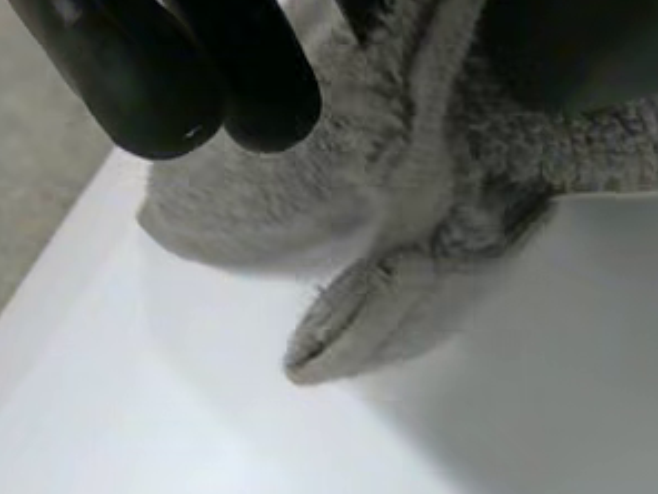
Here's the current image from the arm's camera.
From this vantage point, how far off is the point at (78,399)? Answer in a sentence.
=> Measured from the camera, the point at (78,399) is 381 mm away.
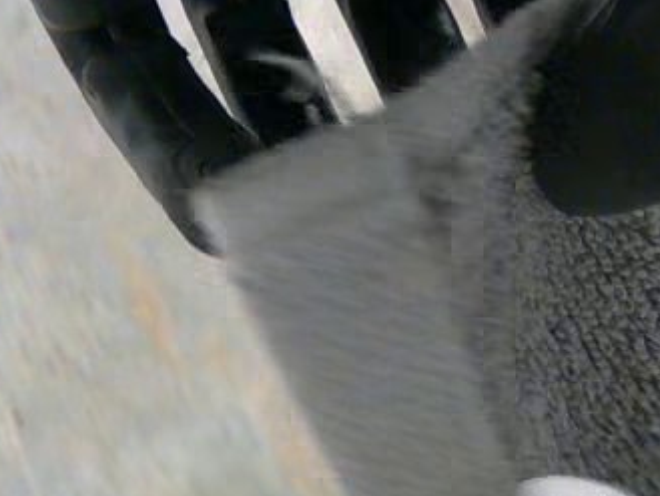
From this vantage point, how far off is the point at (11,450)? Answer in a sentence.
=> Measured from the camera, the point at (11,450) is 571 mm away.
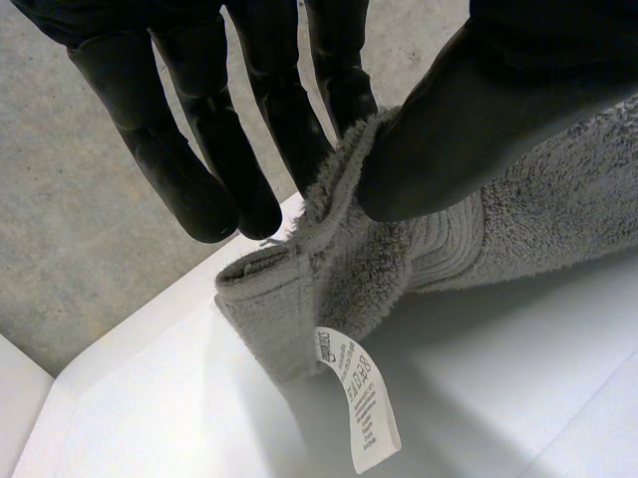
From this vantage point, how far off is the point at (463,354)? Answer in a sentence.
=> Measured from the camera, the point at (463,354) is 201 mm away.
